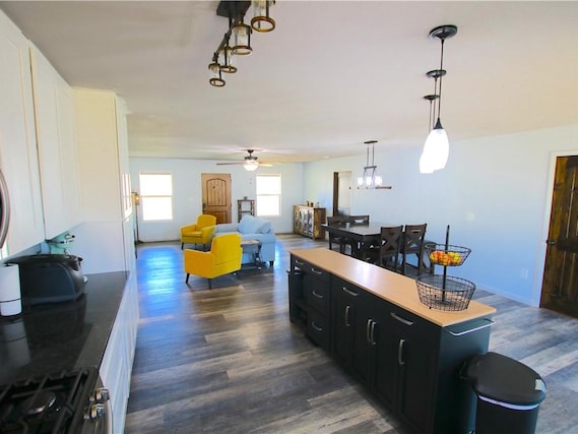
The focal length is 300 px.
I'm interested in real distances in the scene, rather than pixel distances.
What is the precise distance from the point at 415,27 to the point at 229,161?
789 cm

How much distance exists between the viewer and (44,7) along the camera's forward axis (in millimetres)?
1339

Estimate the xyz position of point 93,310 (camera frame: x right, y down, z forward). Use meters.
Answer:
(-1.19, 0.57, 1.87)

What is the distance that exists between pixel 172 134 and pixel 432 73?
374 cm

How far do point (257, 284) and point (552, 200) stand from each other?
4.31 meters

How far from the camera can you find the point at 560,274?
387 centimetres

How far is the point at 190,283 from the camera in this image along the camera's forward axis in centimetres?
510

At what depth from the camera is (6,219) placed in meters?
1.11

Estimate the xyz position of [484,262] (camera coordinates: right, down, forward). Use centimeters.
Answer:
(305, 71, 470)

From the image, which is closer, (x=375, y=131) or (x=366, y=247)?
(x=375, y=131)

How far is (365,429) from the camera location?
2072mm

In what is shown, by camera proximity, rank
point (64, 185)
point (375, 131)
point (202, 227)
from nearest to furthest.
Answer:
1. point (64, 185)
2. point (375, 131)
3. point (202, 227)

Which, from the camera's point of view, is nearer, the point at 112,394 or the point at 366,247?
the point at 112,394

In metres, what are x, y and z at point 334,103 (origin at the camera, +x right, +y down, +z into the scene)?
(0.43, -1.07, 2.85)

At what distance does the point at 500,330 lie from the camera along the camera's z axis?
11.2 ft

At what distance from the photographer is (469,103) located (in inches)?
110

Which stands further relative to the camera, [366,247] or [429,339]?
[366,247]

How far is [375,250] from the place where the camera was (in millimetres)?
5228

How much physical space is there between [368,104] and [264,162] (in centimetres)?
659

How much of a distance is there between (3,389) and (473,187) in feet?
18.1

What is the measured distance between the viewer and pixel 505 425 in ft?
5.15

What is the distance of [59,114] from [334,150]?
5.27 m

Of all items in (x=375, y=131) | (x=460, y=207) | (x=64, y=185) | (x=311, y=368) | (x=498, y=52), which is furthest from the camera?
(x=460, y=207)
